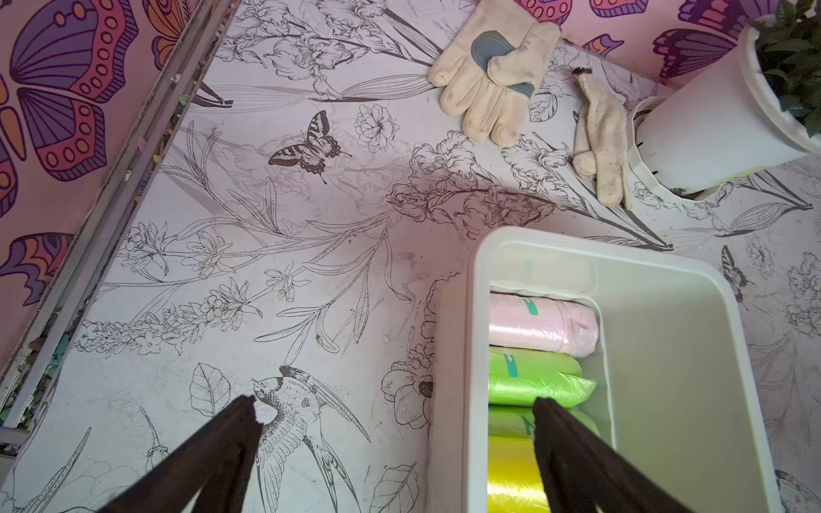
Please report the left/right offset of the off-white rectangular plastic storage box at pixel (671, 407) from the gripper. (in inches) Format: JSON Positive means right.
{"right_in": 8.8}
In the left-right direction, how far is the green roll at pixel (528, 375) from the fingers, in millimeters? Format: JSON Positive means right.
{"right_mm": 124}
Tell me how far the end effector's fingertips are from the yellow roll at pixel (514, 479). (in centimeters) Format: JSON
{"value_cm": 18.2}
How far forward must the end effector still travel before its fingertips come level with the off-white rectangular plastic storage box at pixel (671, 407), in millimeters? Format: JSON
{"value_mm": 92}
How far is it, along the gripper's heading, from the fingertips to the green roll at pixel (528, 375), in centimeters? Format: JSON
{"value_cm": 13.1}
